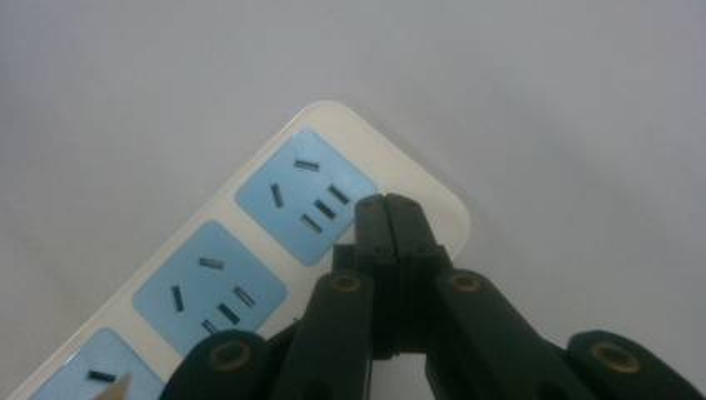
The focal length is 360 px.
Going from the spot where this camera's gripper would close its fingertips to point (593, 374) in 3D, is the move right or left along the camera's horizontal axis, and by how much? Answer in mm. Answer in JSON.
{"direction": "right", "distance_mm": 26}

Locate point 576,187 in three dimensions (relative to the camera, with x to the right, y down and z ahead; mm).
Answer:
(95, -5, 152)

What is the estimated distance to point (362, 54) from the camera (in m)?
0.16

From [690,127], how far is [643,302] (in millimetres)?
83

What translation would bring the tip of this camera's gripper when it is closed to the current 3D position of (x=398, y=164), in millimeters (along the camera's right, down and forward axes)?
(7, -18, 9)

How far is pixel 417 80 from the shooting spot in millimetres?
159

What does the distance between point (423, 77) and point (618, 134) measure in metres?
0.09

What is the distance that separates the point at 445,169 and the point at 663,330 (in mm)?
105

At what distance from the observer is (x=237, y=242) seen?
11.2cm

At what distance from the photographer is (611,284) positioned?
144 mm

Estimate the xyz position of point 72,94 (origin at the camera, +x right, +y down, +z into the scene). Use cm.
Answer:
(-11.8, -4.4, 15.1)

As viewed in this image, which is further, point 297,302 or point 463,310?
point 297,302

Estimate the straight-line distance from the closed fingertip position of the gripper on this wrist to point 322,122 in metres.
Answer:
0.04

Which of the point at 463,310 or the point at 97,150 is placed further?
the point at 97,150

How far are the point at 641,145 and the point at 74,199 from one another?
239 mm

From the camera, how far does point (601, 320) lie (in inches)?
5.54

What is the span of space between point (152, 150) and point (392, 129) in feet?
0.33

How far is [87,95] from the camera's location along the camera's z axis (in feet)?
0.50

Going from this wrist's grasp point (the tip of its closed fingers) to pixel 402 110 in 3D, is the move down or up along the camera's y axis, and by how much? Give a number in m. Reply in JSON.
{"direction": "up", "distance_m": 0.045}

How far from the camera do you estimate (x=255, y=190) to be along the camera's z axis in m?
0.12

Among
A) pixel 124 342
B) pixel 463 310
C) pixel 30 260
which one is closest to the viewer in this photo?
pixel 463 310

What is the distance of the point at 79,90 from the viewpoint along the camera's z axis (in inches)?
5.96

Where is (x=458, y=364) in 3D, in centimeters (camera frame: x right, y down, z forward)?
(1.8, 2.8, 6.2)

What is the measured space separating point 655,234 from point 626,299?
0.03 meters

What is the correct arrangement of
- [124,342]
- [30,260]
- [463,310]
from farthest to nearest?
[30,260] > [124,342] > [463,310]

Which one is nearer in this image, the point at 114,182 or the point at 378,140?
the point at 378,140

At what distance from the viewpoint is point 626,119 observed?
16.1cm
